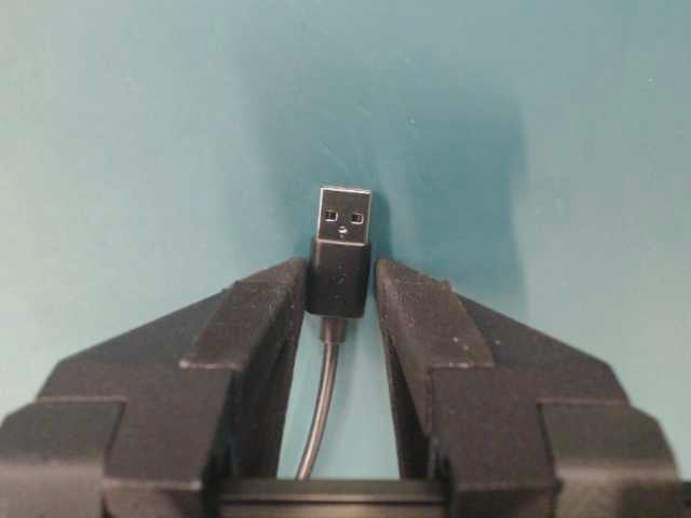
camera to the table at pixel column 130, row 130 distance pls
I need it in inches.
6.5 inches
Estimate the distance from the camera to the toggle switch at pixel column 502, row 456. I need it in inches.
Not found
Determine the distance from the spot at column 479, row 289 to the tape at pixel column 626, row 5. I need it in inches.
Not in frame
